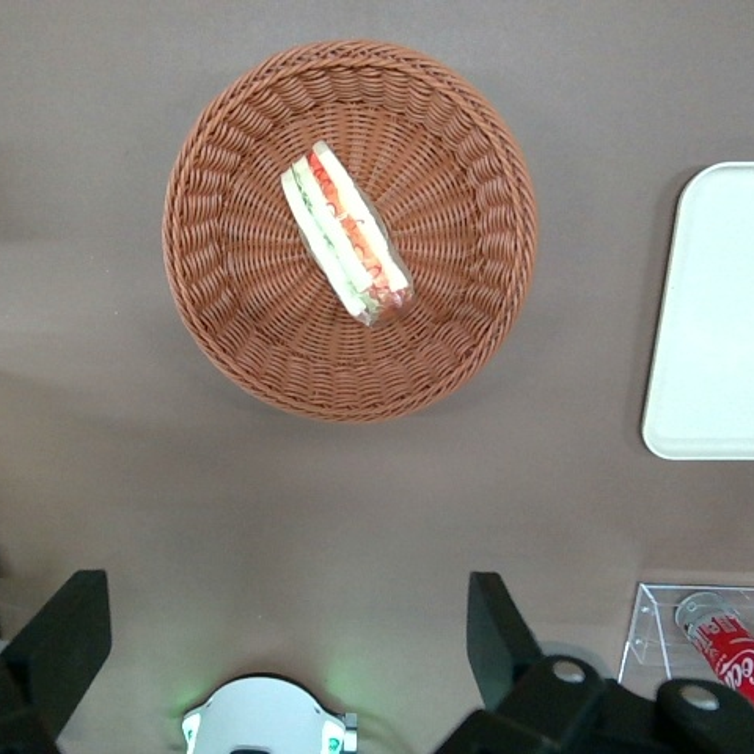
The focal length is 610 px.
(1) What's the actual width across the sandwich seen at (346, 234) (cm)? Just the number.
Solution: 5.3
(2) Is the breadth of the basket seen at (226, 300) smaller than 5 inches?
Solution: No.
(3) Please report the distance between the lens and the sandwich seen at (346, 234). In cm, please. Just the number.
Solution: 43.3
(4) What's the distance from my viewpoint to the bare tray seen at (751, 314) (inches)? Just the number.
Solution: 21.1
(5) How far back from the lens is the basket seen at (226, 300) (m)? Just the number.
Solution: 0.532
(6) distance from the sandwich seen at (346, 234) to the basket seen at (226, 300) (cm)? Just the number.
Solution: 14.7
